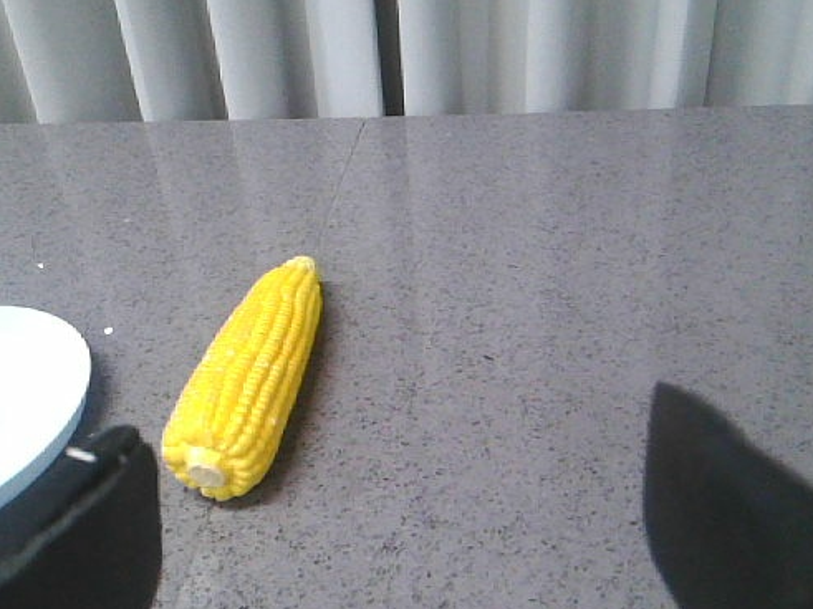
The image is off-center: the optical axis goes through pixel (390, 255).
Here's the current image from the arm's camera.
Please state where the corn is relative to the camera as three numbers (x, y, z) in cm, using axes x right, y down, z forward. (-7.3, 7.6, 35.9)
